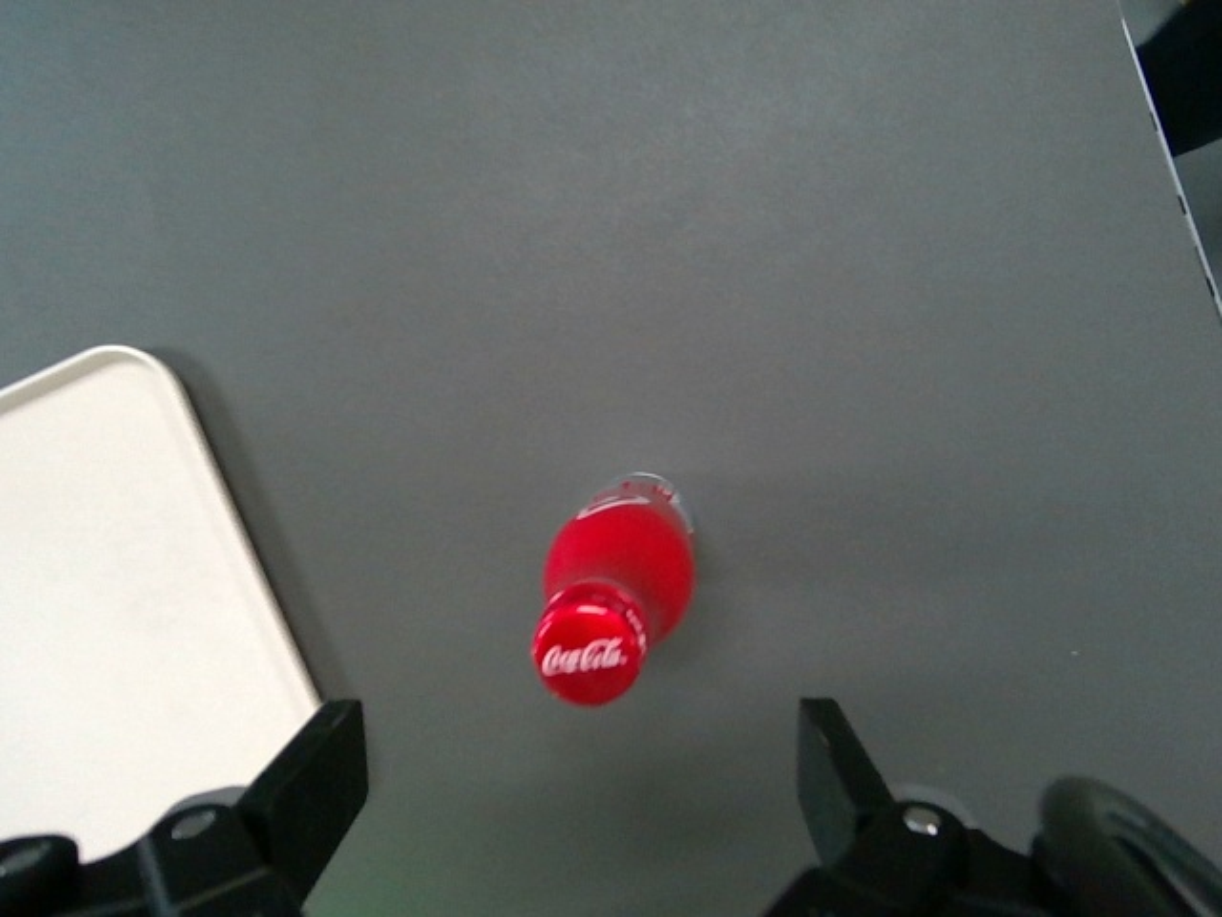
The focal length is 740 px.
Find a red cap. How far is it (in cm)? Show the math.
Location: (592, 640)
Edge pixels: (589, 583), (589, 703)
Apparent span = 703 - 583 = 120 px
Physical span ≈ 2.9 cm
Distance = focal length · physical span / apparent span = 740 · 2.9 / 120 = 17.9 cm
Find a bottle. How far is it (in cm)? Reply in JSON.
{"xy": [621, 562], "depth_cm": 22.3}
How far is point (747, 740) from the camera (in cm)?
36.0
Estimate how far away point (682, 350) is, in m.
0.35
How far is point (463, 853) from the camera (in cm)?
37.4
